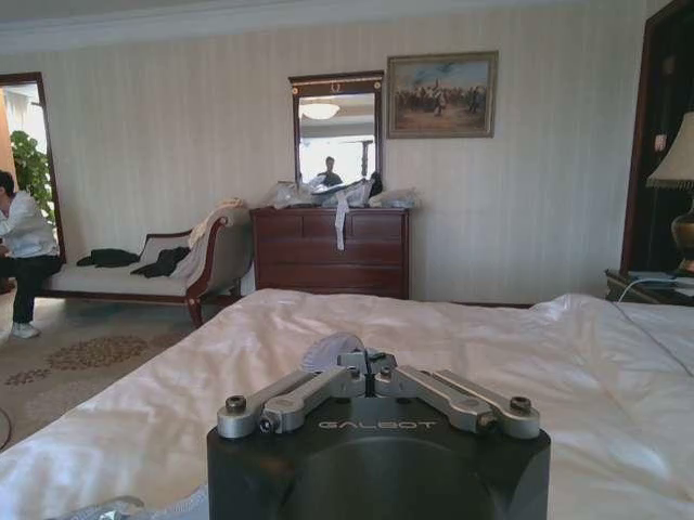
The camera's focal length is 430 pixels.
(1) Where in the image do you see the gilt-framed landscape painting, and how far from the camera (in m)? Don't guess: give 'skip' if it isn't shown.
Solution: x=441, y=93, 3.23 m
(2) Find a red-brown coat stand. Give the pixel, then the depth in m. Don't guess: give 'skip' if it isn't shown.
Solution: skip
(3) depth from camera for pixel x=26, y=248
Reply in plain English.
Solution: Roughly 3.27 m from the viewpoint.
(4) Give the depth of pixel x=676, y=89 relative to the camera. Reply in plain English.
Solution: It's 2.81 m away.
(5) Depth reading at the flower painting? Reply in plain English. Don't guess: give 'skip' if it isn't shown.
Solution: skip
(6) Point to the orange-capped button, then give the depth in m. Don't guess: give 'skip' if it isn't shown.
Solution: skip
